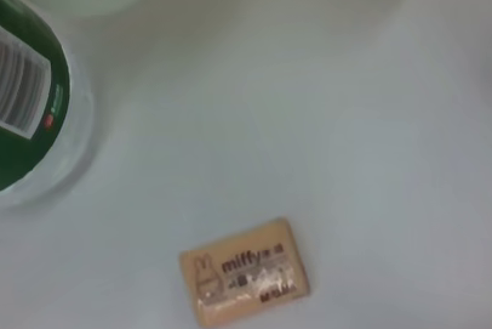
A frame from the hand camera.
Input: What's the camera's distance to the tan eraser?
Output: 19.9 cm
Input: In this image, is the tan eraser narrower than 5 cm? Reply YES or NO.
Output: YES
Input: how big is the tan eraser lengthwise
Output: 3.2 cm
